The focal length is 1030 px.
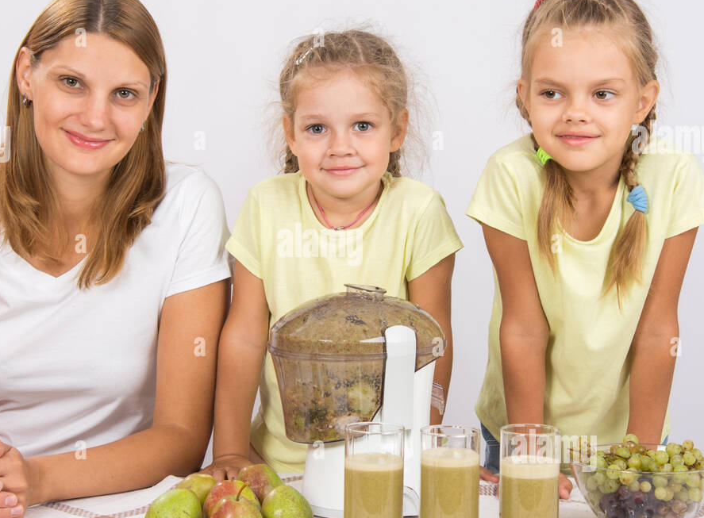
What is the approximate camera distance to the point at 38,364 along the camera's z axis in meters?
2.06

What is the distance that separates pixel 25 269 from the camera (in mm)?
2059

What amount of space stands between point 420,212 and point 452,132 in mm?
1321

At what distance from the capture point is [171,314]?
81.2 inches

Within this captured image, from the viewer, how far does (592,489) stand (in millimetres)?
1513

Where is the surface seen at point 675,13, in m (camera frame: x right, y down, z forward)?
(1.06, -0.80, 3.45)

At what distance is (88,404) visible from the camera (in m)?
2.11

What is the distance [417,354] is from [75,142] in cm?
85

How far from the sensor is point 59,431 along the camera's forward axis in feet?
6.94

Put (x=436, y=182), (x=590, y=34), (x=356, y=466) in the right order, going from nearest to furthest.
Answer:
(x=356, y=466) < (x=590, y=34) < (x=436, y=182)

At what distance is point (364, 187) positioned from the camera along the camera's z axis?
6.97ft

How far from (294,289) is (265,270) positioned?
0.24 ft

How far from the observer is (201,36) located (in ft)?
11.3

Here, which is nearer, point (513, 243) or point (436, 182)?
point (513, 243)

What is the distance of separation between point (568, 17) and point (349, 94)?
45cm

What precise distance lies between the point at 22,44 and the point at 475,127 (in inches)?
68.4

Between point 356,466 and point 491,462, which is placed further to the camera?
point 491,462

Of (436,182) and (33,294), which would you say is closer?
(33,294)

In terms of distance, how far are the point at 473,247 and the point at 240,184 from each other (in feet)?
2.61

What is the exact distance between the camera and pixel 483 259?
3.43 m

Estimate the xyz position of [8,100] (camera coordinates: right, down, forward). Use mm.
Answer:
(-706, -326, 2110)

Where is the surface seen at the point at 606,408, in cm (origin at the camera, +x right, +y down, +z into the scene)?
(54, 32, 221)

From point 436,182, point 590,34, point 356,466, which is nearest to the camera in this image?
point 356,466
